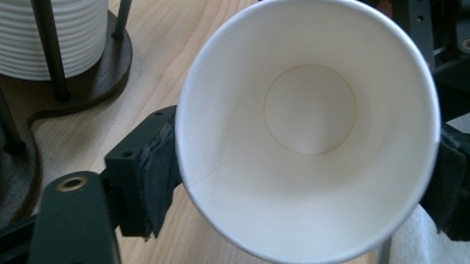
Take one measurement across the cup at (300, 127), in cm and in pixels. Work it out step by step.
Physical span ~ 7.8 cm
Edges: (176, 127), (440, 127)
Apparent span = 440 - 176 = 264 px
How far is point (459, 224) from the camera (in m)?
0.072
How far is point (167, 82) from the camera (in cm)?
21.9
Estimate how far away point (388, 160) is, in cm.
9.0
